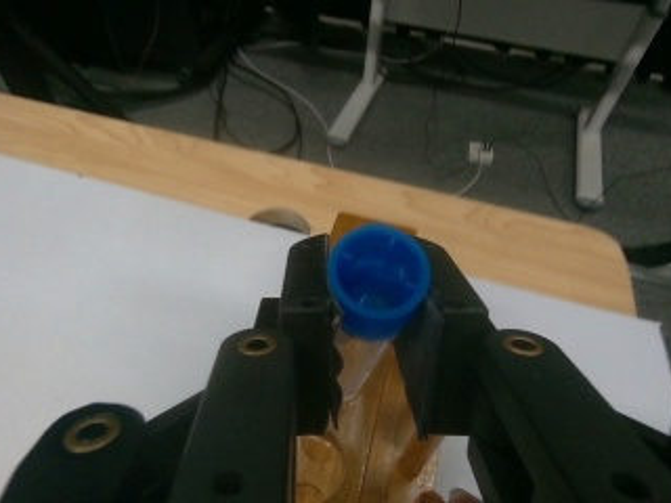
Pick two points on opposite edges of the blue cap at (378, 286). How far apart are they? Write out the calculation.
True size: about 2.3 cm
Opposite edges: (378, 225), (378, 338)
Size in the image = 338 - 225 = 113 px
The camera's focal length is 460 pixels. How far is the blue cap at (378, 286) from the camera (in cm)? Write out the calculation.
Distance = focal length * true size / size in the image = 460 * 2.3 / 113 = 9.4 cm
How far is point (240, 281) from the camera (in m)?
0.28
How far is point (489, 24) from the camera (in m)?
1.40
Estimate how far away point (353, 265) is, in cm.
9.7
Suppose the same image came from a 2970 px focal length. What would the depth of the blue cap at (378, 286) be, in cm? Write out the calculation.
Distance = focal length * true size / size in the image = 2970 * 2.3 / 113 = 60.5 cm
